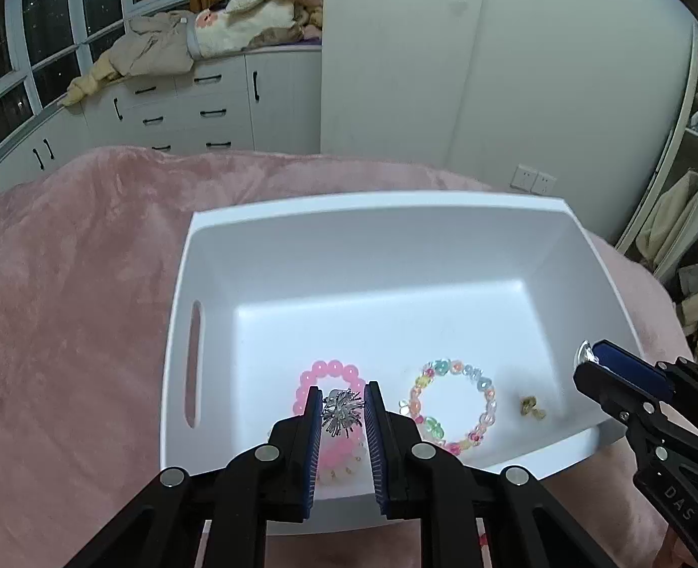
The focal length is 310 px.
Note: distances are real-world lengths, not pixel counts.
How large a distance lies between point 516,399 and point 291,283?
0.207 meters

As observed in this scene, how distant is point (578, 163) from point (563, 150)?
0.085 meters

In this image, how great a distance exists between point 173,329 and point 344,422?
0.131 metres

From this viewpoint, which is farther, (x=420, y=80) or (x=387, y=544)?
(x=420, y=80)

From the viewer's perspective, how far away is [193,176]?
0.368m

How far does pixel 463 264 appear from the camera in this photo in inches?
9.72

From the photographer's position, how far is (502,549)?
0.144ft

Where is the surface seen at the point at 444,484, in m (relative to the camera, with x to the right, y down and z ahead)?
(0.024, 0.047, 0.060)

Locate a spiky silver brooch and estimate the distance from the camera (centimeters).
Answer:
[343, 412], 20.7 centimeters

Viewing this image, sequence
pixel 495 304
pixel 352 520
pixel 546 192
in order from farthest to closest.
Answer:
pixel 546 192, pixel 495 304, pixel 352 520

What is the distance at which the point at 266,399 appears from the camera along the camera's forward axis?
8.40 inches

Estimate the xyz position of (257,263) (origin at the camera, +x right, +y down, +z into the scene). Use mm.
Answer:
(-65, -16, 213)

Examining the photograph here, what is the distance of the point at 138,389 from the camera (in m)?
0.193

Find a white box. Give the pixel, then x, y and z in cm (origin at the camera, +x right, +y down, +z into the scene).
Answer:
(375, 207), at (1.7, -4.8, 19.0)

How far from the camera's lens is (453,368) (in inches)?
9.09

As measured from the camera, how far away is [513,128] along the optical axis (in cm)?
81.2

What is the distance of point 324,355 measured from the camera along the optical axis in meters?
0.235

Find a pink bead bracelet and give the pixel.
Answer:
(330, 373)

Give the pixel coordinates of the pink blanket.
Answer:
[59,323]

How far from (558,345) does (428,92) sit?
744 mm

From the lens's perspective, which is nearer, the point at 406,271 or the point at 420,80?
the point at 406,271

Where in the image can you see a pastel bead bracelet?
[478, 398]
